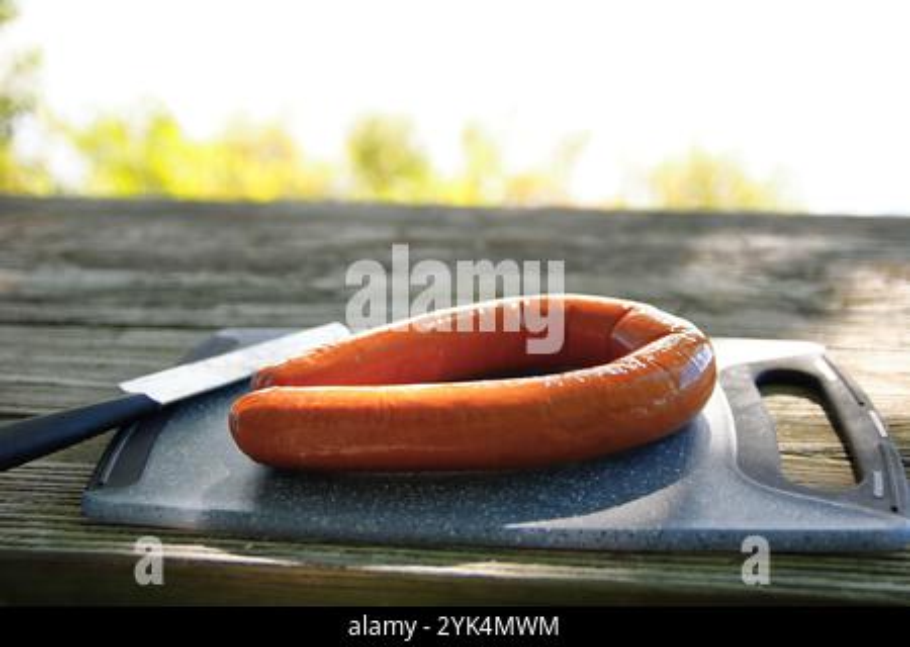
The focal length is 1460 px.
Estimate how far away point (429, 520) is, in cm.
61.1
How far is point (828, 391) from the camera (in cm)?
72.1
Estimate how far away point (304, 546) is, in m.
0.607
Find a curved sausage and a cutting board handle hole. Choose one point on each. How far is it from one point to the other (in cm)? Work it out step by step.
Curved sausage: pixel (478, 389), depth ≈ 62.4 cm
Cutting board handle hole: pixel (807, 437), depth ≈ 69.1 cm
Gap in the image plane ≈ 15.9 cm
Depth gap = 69.1 − 62.4 = 6.7 cm
Total distance = √(gap in the image plane² + depth gap²) = √(15.9² + 6.7²) = 17.3 cm
